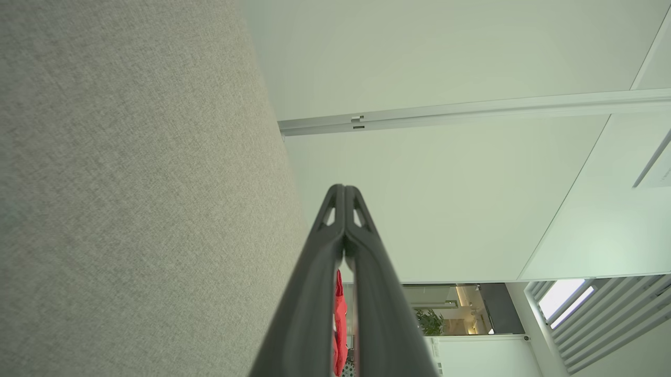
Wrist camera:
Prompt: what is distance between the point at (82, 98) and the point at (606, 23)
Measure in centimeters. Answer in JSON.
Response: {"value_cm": 91.0}

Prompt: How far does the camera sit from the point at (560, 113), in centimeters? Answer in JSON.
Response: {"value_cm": 67.7}

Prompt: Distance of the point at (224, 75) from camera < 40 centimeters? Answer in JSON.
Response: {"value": true}

